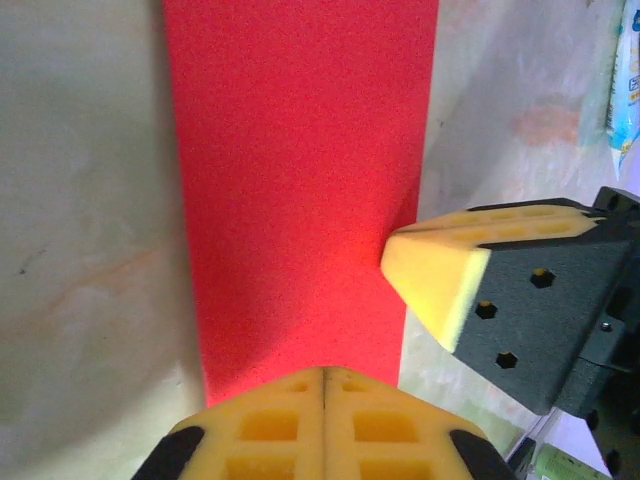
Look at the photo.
Camera distance of the point at (64, 122) (inches)? Reply in plain English. Answer: The depth of the point at (64, 122) is 2.6 inches.
What distance separates the point at (54, 207) from the camera (inches)? Reply in plain English. Answer: In camera coordinates, the point at (54, 207) has a depth of 2.7 inches.
Can you estimate how far the point at (54, 207) is from the point at (64, 122) (inches)? Reply in plain English. Answer: The segment joining the point at (64, 122) and the point at (54, 207) has a length of 0.6 inches.
